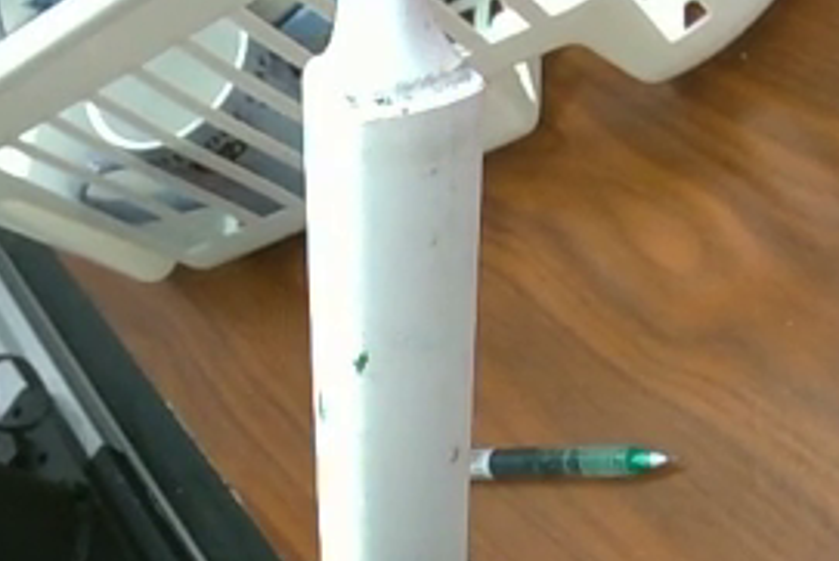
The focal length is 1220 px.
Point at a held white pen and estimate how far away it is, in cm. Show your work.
Location: (394, 243)
Endpoints: (311, 325), (475, 325)
Apparent span = 475 − 311 = 164 px
Physical span ≈ 1.2 cm
Depth = focal length × physical span ÷ apparent span = 1220 × 1.2 ÷ 164 = 8.9 cm
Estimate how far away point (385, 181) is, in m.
0.083
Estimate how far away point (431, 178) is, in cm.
8.3
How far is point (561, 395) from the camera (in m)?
0.400
